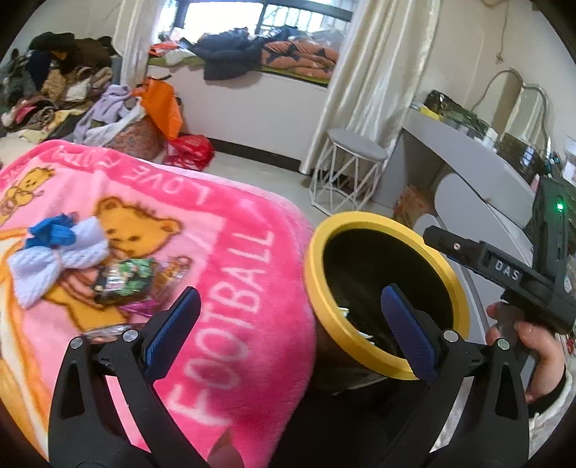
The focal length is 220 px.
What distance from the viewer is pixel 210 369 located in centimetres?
15.2

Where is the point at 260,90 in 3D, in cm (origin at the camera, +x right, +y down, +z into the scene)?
(-17.8, -89.6, 122.8)

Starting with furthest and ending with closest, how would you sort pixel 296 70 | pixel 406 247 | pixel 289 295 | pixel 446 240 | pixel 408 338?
pixel 296 70
pixel 406 247
pixel 289 295
pixel 446 240
pixel 408 338

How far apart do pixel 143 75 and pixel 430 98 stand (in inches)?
80.81

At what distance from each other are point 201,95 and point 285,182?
0.885 meters

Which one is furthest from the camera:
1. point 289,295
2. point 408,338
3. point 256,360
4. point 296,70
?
point 296,70

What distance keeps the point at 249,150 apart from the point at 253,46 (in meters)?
0.756

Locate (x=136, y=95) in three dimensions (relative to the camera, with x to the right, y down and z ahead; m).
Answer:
(-0.988, -0.874, 1.000)

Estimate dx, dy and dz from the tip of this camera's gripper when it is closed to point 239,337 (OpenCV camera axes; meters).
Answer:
(-0.045, 0.066, 0.056)

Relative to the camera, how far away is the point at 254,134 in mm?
1435

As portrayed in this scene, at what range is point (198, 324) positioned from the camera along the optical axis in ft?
0.593

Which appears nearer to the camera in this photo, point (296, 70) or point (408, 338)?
point (408, 338)

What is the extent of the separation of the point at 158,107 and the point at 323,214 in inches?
48.39

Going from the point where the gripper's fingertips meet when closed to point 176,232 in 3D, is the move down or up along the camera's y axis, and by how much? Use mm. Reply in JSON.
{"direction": "up", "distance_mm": 31}

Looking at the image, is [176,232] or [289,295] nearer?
[289,295]

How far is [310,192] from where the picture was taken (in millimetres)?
1364

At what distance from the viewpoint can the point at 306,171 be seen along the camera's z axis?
4.154 ft

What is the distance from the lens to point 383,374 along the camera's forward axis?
16.5cm

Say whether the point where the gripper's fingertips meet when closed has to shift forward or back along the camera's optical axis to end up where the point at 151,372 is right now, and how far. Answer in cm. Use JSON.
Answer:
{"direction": "back", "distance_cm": 7.6}

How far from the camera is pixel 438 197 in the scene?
27.93 inches

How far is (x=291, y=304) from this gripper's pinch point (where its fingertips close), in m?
0.112

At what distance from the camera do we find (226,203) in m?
0.314

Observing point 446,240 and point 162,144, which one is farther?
point 162,144

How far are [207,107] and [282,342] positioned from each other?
1.595 meters

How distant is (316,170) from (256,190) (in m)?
0.921

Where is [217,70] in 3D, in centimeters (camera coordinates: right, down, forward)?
(-45.4, -102.9, 111.6)

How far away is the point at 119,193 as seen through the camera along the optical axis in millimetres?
264
